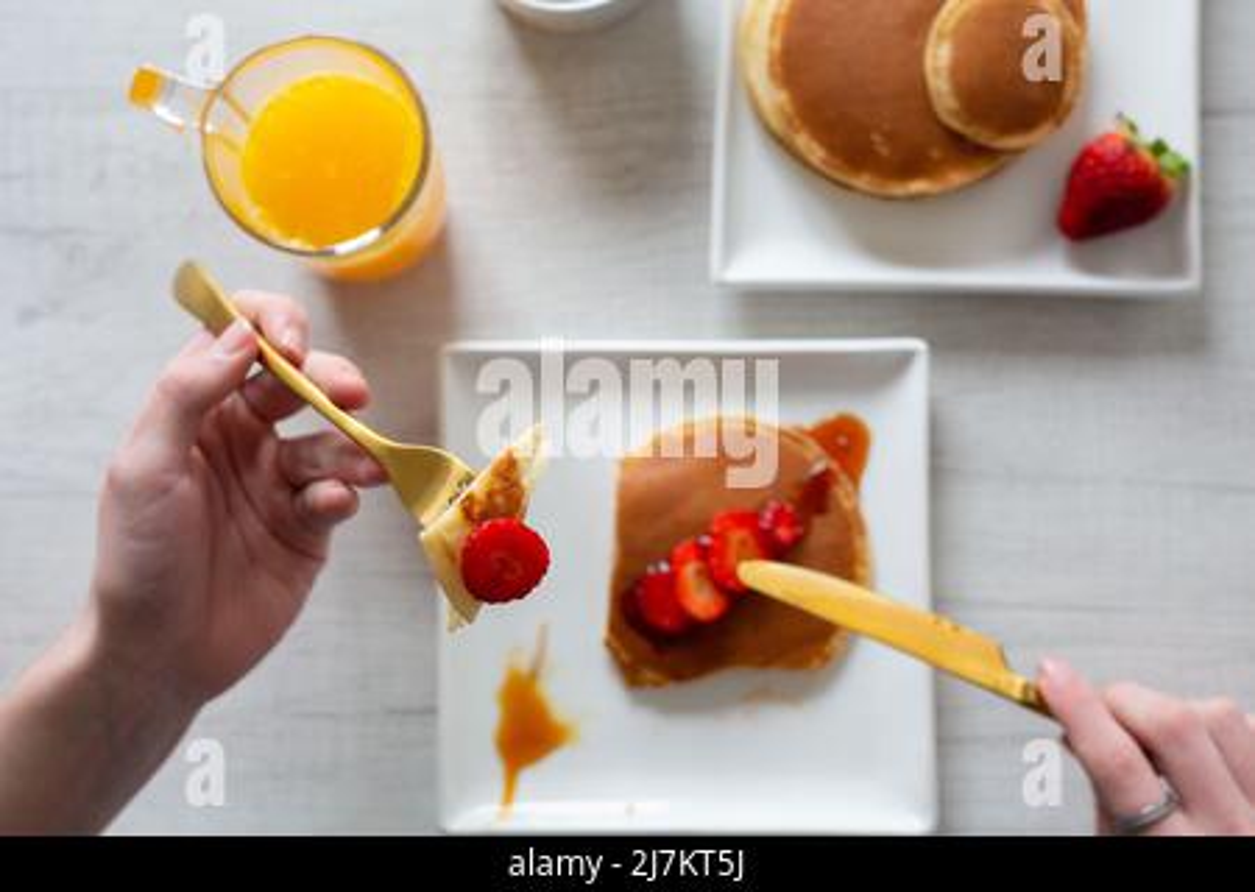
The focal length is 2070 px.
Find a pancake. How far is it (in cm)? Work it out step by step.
Position in the image: (687, 511)
Endpoints: (662, 684), (790, 430)
Size in pixels = sqrt((790 - 662)^2 + (684 - 430)^2) = 284 px
Actual size: about 12.3 cm
Depth = focal length * actual size / size in pixels = 2070 * 12.3 / 284 = 89.7 cm
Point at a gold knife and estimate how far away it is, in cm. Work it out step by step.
Position in the image: (896, 628)
Endpoints: (746, 561), (1050, 714)
Size in pixels = sqrt((1050 - 746)^2 + (714 - 561)^2) = 340 px
Actual size: about 13.1 cm
Depth = focal length * actual size / size in pixels = 2070 * 13.1 / 340 = 79.8 cm
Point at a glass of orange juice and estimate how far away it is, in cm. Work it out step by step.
Position in the image: (316, 151)
Endpoints: (140, 68), (442, 227)
Size in pixels = sqrt((442 - 140)^2 + (227 - 68)^2) = 341 px
Actual size: about 14.3 cm
Depth = focal length * actual size / size in pixels = 2070 * 14.3 / 341 = 86.8 cm
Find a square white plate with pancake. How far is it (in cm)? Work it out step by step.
Position in the image: (723, 714)
Endpoints: (662, 826), (734, 347)
Size in pixels = sqrt((734 - 662)^2 + (826 - 347)^2) = 484 px
Actual size: about 21.1 cm
Depth = focal length * actual size / size in pixels = 2070 * 21.1 / 484 = 90.2 cm
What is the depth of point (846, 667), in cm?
90.5
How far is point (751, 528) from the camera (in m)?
0.895
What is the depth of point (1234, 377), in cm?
92.5
